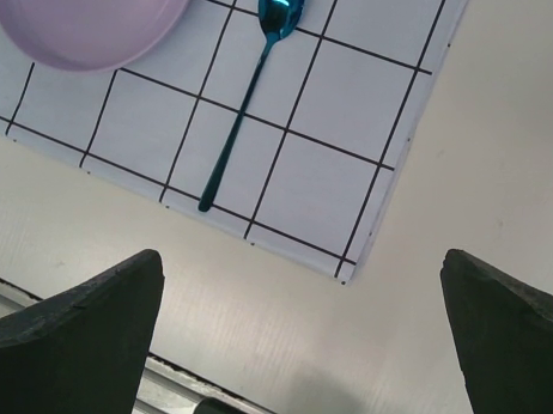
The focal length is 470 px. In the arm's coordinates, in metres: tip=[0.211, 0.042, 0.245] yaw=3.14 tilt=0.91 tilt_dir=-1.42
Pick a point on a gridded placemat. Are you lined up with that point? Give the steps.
Gridded placemat: at (344, 89)
Spot straight below the gripper: (357, 227)
Offset right in the picture ≈ -0.011 m
Offset up in the picture ≈ 0.113 m
Picture right, in the arm's axes = (cos(yaw), sin(yaw)) = (cos(3.14), sin(3.14)) = (-1.000, 0.002)
Picture up, in the arm's axes = (-sin(yaw), cos(yaw)) = (-0.002, -1.000)
Move = offset right * picture right + offset up * picture up = -0.011 * (-1.000, 0.002) + 0.113 * (-0.002, -1.000) = (0.011, -0.113) m
Goal = tip + move = (0.211, 0.042) + (0.011, -0.113) = (0.222, -0.071) m
Distance to move = sqrt(0.011^2 + (-0.113)^2) = 0.114 m
Lined up (within 0.02 m)? 0.114 >= 0.02, so no
